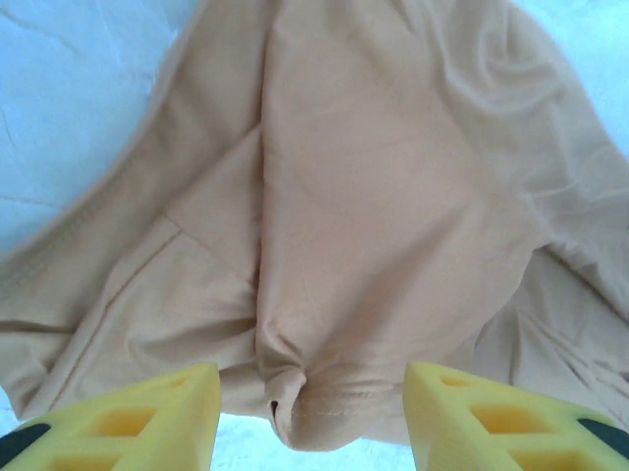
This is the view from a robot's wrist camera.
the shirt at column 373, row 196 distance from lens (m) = 0.179
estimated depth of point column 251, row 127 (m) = 0.150
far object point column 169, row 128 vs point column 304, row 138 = point column 304, row 138
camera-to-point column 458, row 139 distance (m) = 0.199
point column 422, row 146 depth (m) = 0.189
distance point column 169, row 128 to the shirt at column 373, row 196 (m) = 0.093
